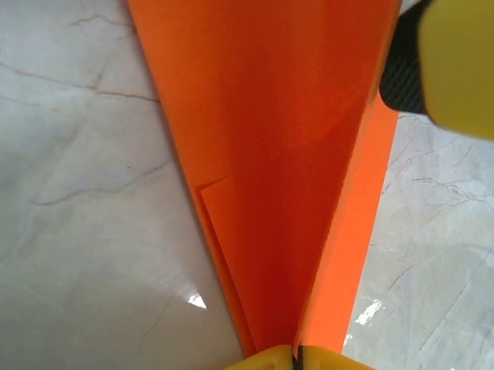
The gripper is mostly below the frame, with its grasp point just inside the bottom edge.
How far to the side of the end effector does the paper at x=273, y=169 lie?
Left 0.2 inches
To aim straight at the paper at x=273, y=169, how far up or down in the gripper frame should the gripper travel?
Up 1.9 inches
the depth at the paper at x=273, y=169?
3.3 inches
